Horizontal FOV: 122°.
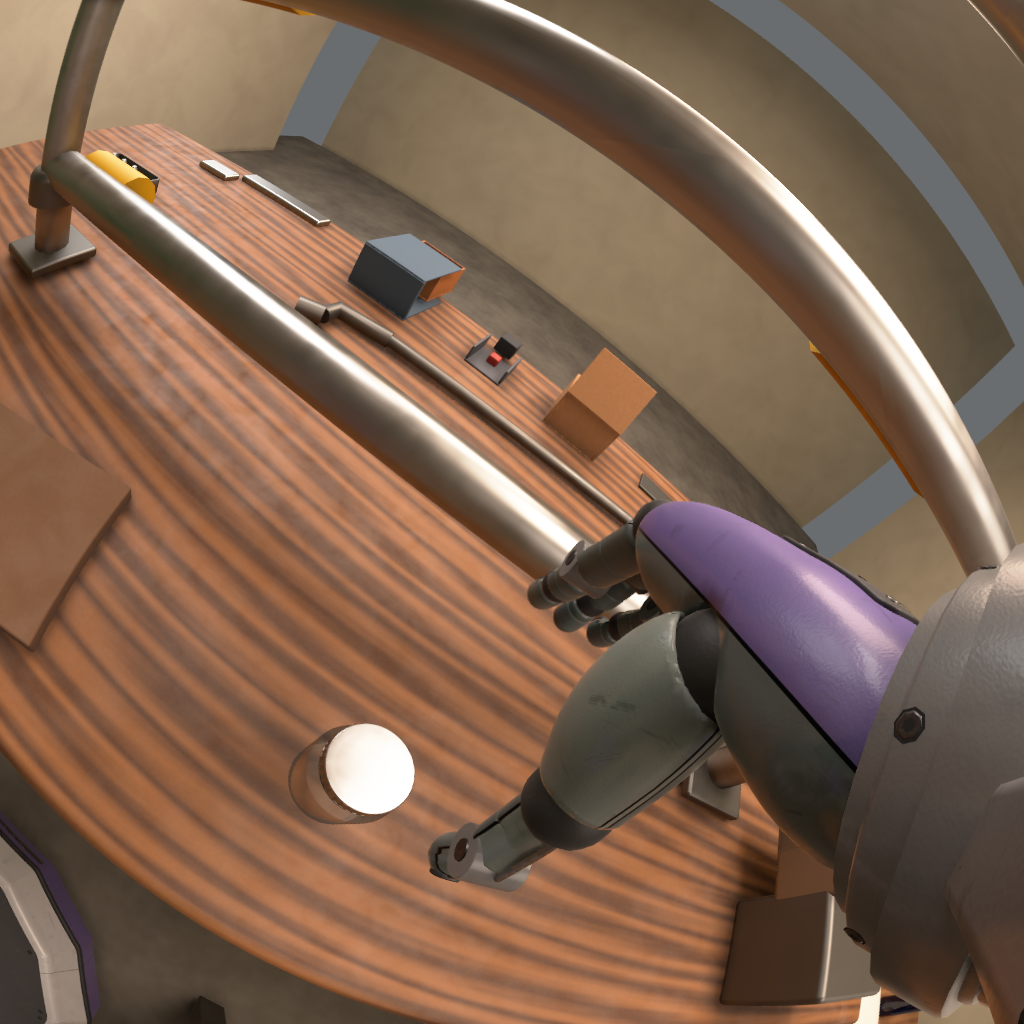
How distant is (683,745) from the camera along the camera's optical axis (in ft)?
0.236

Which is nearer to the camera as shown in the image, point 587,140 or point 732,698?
point 732,698

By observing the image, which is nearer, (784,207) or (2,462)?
(784,207)

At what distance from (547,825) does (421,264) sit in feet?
2.879

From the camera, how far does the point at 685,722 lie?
2.81 inches

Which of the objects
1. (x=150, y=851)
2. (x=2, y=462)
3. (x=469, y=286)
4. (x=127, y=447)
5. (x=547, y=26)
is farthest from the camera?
(x=469, y=286)

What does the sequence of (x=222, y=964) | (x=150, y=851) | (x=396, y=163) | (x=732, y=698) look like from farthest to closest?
1. (x=396, y=163)
2. (x=222, y=964)
3. (x=150, y=851)
4. (x=732, y=698)

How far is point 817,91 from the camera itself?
216.6 centimetres

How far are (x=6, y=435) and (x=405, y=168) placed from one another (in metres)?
4.598

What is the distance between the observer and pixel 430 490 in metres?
0.384

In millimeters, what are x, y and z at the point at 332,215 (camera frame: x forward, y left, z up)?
(2704, 1237, 2043)

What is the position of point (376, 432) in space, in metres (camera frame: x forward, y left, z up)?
(0.369, 0.108, 0.064)

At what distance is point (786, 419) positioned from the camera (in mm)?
3900

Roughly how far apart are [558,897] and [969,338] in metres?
5.144

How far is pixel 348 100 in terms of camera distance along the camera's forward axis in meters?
3.256

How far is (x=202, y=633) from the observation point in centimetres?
34.0

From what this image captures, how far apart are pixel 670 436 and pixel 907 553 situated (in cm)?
215.7

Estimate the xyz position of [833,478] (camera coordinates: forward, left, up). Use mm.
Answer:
(4025, -3203, 334)

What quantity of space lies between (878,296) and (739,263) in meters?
0.090

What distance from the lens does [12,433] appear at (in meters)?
0.279

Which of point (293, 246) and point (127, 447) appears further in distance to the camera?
point (293, 246)

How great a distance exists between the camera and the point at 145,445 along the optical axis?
39.3 cm

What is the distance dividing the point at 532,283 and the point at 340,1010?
4604mm
